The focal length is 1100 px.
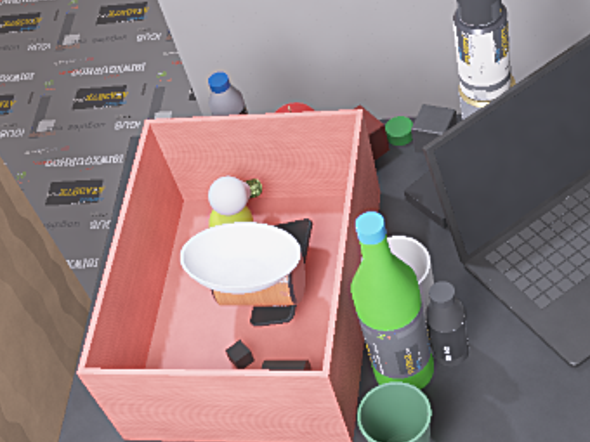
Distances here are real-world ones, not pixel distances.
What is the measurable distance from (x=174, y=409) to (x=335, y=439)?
20.0 centimetres

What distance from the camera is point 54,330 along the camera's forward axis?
1.998 metres

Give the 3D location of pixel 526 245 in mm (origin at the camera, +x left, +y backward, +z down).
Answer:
(-305, -1453, 32)

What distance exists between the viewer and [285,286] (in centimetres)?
138.8

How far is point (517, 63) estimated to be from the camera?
1984 mm

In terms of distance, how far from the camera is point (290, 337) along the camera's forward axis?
4.759 feet

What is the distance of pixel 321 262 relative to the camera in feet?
4.975

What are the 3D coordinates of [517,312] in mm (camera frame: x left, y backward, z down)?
(-283, -1393, 117)

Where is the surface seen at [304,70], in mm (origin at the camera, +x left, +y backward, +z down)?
(-17, -2049, -275)

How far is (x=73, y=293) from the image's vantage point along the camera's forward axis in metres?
2.090

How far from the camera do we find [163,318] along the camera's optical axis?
1.512 meters

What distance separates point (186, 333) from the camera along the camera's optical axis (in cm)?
148.8

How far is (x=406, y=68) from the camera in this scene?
2.020m
